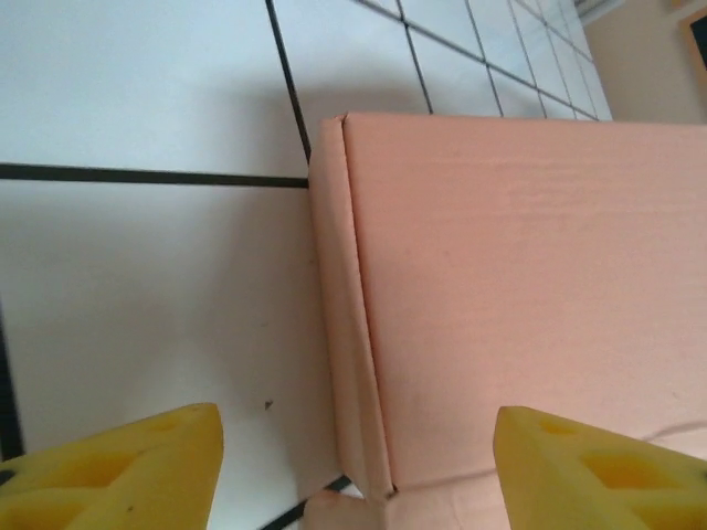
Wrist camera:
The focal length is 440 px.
- camera distance difference point (204, 305) vs point (107, 411): 2 cm
- camera distance difference point (276, 144) vs point (37, 278): 6 cm
- camera distance difference point (524, 34) vs point (632, 375): 27 cm
- point (325, 411) camera range: 14 cm
- est. distance point (204, 305) to point (325, 411): 5 cm
